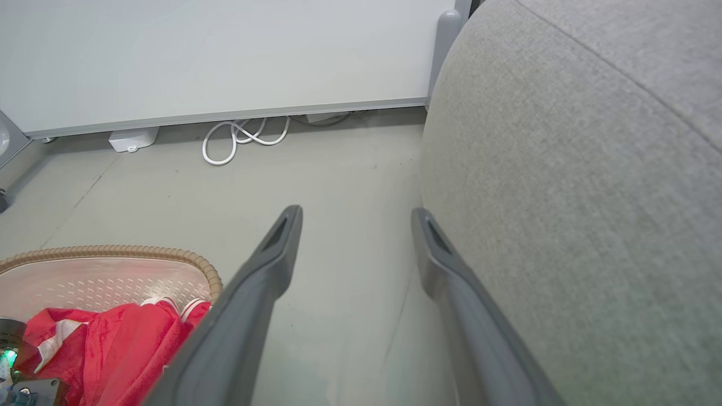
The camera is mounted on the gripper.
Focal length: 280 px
camera depth of the surface at x=361, y=101 ... 59.5 cm
the surface at x=167, y=38 z-depth ... 47.5 cm
the surface at x=417, y=78 distance from lens ... 56.6 cm
the surface at x=561, y=50 distance from lens ... 14.1 cm
which nearer the surface at x=113, y=361 or the surface at x=256, y=65 ... The surface at x=113, y=361
estimated depth of the surface at x=55, y=45 ... 46.4 cm
direct distance the surface at x=167, y=38–the surface at x=55, y=45 ... 21.3 cm
